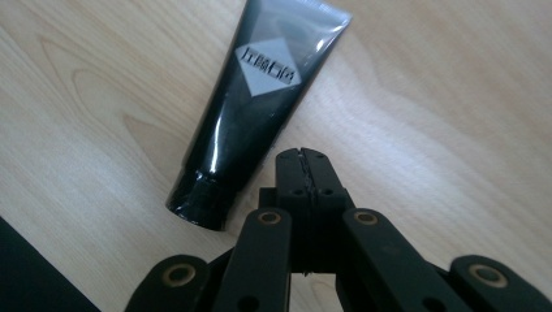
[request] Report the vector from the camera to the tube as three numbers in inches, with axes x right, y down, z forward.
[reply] (0.3, -2.8, 6.3)
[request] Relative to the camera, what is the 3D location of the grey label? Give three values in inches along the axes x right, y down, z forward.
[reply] (-0.2, -1.9, 6.0)
